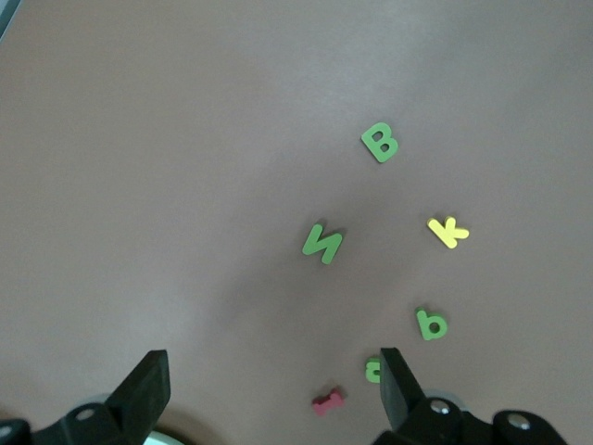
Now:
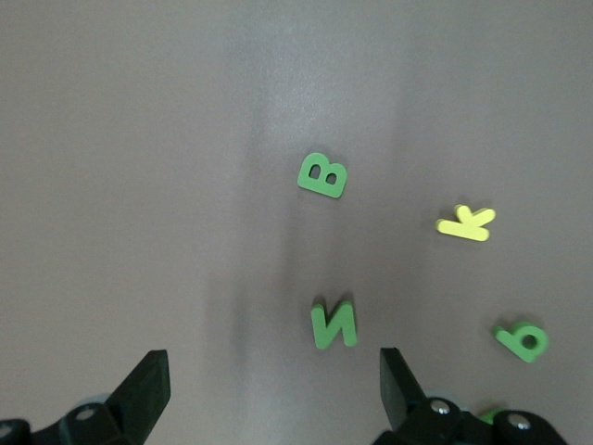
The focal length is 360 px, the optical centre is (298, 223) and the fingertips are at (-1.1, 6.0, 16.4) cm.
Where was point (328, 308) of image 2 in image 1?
[325, 231]
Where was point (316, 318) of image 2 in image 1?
[314, 232]
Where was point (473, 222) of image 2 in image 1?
[451, 232]
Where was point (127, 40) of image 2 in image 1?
out of view
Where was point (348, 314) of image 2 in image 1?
[336, 242]
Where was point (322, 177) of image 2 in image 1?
[379, 143]
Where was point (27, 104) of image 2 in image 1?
out of view
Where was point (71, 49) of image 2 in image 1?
out of view
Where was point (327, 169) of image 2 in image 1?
[386, 139]
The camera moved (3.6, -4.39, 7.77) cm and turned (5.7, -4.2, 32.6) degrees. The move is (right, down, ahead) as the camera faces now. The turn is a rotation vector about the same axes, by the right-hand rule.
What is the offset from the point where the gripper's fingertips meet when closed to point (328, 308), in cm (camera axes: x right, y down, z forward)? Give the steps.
Same point in image 1: (325, 231)
Lens distortion: small
With the camera's turn undone = (325, 231) rotated by (-5.7, 4.2, -32.6) degrees = (361, 242)
Shift in y = 242 - 308 = -66 px
Pixels from centre = 242 - 223 = 19 px
Depth = (focal length * move down - pixels from centre * move ahead) / shift = (360 * (-4.39) - 19 * 7.77) / (-66) = (-1580.4 - 147.63) / (-66) = -1728.03 / (-66) = 26.2 cm
Right of the camera = (x - centre x) * depth / focal length = (328 - 298) * 26.2 / 360 = 2.2 cm
Down from the camera = (y - centre y) * depth / focal length = (308 - 223) * 26.2 / 360 = 6.2 cm
Offset = (right, down, depth) - fingertips = (2.2, 6.2, 26.2) - (-1.1, 6.0, 16.4) = (3.3, 0.2, 9.8) cm
Between the fingers? no
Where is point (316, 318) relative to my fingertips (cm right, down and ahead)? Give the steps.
Same point in image 1: (314, 232)
Lens distortion: small
With the camera's turn undone = (314, 232) rotated by (-5.7, 4.2, -32.6) degrees = (352, 249)
Shift in y = 249 - 318 = -69 px
Pixels from centre = 249 - 223 = 26 px
Depth = (focal length * move down - pixels from centre * move ahead) / shift = (360 * (-4.39) - 26 * 7.77) / (-69) = (-1580.4 - 202.02) / (-69) = -1782.42 / (-69) = 25.8 cm
Right of the camera = (x - centre x) * depth / focal length = (316 - 298) * 25.8 / 360 = 1.3 cm
Down from the camera = (y - centre y) * depth / focal length = (318 - 223) * 25.8 / 360 = 6.8 cm
Offset = (right, down, depth) - fingertips = (1.3, 6.8, 25.8) - (-1.1, 6.0, 16.4) = (2.4, 0.8, 9.4) cm
Between the fingers? no
